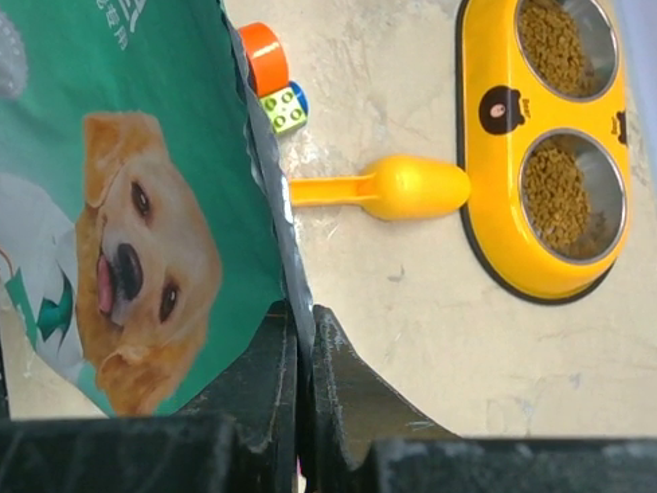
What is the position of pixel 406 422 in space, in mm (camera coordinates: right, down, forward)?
(11, 24, 81)

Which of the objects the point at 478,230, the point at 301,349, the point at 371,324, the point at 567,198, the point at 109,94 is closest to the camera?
the point at 301,349

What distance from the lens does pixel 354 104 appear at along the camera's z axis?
0.560m

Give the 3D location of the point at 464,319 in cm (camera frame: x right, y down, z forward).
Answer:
(13.2, 7.1, 57.3)

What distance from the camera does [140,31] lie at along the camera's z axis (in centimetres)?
14.8

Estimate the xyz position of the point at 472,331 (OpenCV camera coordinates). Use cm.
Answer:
(14.0, 8.3, 57.4)

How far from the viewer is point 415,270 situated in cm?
55.9

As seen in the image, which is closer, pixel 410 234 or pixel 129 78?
pixel 129 78

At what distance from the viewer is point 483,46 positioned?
60.0 centimetres

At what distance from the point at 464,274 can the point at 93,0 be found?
18.81 inches

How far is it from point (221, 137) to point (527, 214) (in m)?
0.487

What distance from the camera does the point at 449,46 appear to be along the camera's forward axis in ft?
2.016

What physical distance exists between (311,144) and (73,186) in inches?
13.81

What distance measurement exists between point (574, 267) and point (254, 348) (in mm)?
530

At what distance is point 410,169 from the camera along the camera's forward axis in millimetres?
529

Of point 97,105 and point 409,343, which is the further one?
point 409,343

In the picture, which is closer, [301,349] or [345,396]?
[345,396]

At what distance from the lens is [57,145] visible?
20.1 cm

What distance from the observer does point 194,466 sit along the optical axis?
34mm

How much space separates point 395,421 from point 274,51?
436 mm

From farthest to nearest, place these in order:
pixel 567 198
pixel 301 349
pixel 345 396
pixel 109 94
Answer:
pixel 567 198 > pixel 109 94 > pixel 301 349 > pixel 345 396

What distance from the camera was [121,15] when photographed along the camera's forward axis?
150mm
